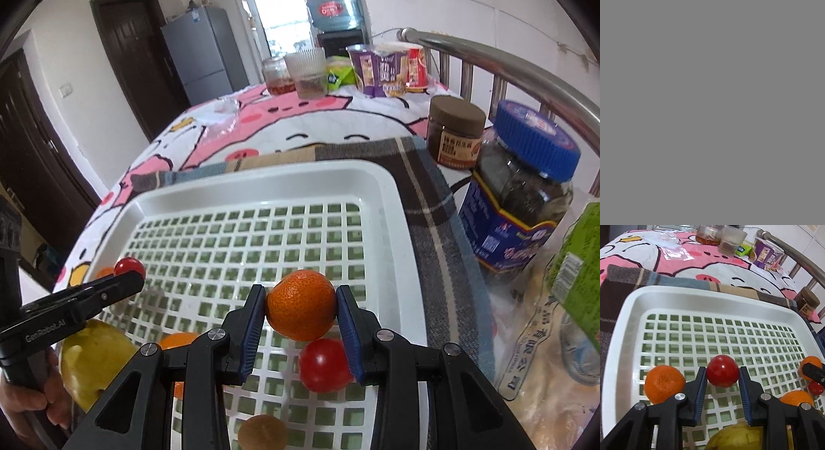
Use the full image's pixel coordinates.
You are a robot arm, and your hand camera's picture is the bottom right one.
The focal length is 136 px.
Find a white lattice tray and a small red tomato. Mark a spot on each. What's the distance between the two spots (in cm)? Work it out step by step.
White lattice tray: pixel (622, 325), depth ≈ 11.2 cm
Small red tomato: pixel (722, 368), depth ≈ 10.8 cm
Offset in the image plane ≈ 10.9 cm
Depth offset = 11.2 − 10.8 = 0.4 cm
Total distance = √(offset in the image plane² + depth offset²) = √(10.9² + 0.4²) = 10.9 cm
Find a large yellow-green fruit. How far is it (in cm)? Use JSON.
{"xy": [737, 447], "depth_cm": 6.0}
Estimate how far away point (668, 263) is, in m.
0.276
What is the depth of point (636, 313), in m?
0.139
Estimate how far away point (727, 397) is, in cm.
13.4
